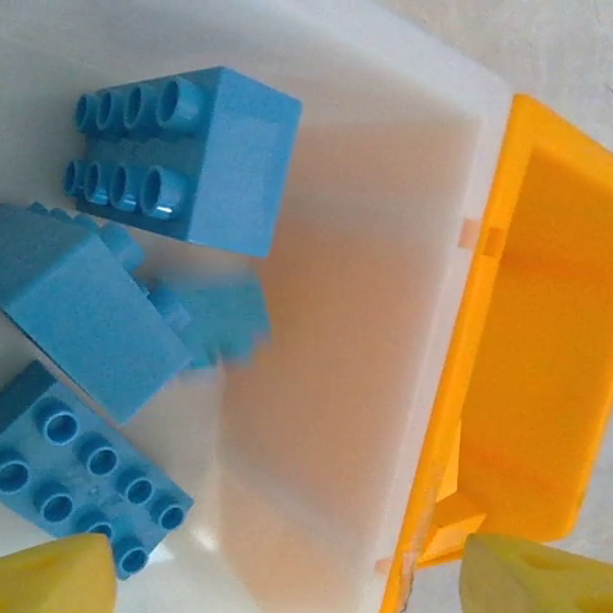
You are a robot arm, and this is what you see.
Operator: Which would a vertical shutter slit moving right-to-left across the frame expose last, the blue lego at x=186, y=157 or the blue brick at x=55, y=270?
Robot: the blue brick
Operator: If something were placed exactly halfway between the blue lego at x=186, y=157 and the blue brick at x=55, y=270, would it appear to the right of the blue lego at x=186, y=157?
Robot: no
